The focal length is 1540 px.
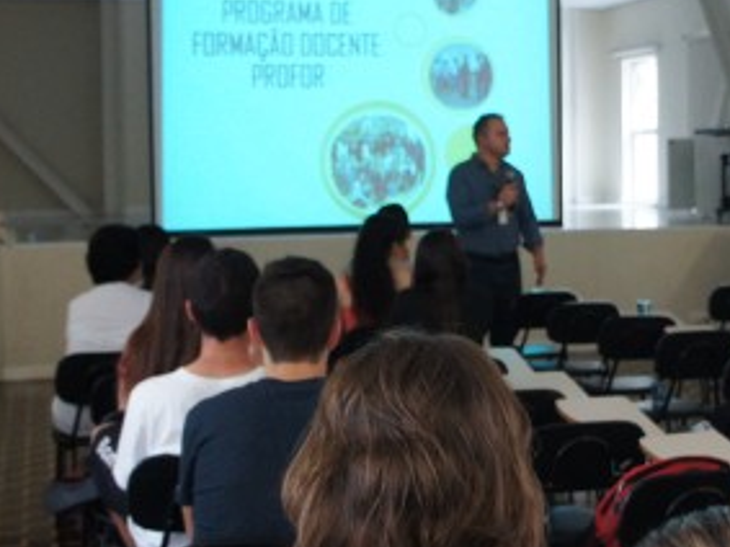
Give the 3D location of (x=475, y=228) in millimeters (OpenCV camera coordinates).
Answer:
(626, -253, 8662)

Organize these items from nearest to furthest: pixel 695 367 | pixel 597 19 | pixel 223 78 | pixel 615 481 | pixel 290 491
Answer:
pixel 290 491, pixel 615 481, pixel 695 367, pixel 223 78, pixel 597 19

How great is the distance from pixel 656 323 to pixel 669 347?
0.57m

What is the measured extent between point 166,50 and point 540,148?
2.74 meters

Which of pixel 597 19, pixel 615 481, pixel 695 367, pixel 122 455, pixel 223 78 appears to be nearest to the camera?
pixel 122 455

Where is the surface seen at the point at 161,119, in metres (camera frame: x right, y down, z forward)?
(-1.33, -1.01, 10.41)

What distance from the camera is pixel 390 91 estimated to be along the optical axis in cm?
1079

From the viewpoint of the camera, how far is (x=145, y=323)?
462 cm

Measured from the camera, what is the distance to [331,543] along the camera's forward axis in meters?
1.83

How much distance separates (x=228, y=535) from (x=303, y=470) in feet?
4.04

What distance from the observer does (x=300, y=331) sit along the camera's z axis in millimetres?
3185

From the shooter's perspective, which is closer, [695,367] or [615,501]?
[615,501]

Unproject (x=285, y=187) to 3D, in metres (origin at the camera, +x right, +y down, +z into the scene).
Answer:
(-0.54, -0.59, 10.70)

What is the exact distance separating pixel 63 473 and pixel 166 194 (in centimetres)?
337

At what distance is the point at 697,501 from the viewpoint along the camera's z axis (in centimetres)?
396

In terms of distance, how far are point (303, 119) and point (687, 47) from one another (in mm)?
7529

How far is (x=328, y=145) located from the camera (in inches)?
423

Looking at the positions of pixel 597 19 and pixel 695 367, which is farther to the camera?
pixel 597 19

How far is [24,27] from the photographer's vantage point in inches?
715

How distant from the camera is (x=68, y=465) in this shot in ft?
26.0

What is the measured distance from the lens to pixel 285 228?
35.2 ft

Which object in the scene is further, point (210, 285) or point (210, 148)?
point (210, 148)

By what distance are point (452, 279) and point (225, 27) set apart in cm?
546
